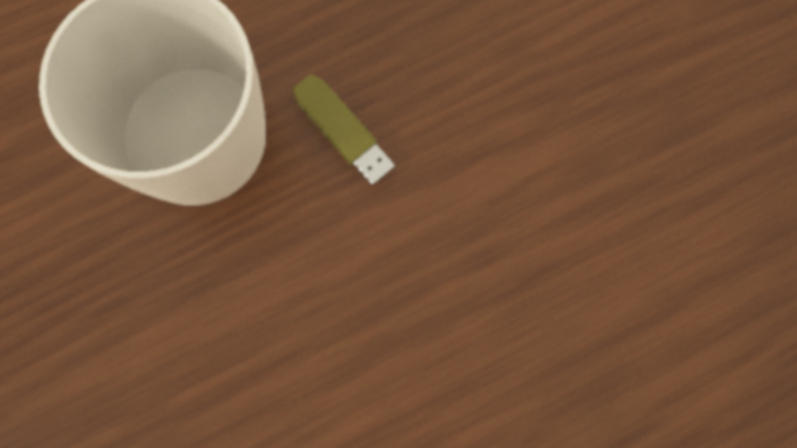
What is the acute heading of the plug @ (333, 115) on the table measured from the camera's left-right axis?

49 deg

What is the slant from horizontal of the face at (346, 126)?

1 deg

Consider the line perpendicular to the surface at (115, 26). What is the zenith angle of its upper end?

87 deg

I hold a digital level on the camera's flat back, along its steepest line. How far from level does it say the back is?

10 deg

